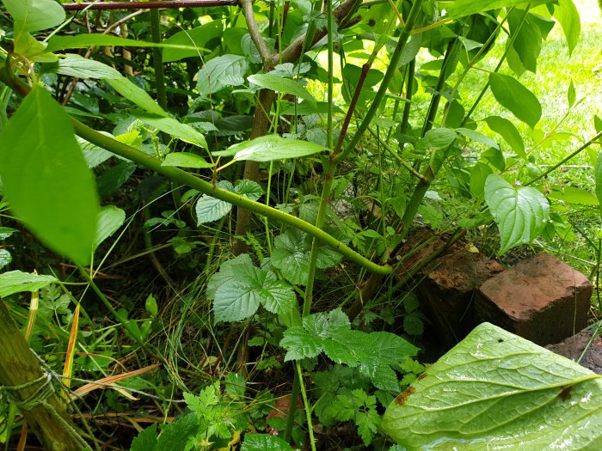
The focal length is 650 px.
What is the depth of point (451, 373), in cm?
60.7
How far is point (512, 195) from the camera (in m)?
0.635
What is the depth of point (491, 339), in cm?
61.5
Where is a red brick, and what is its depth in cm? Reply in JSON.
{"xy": [537, 300], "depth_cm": 84.0}
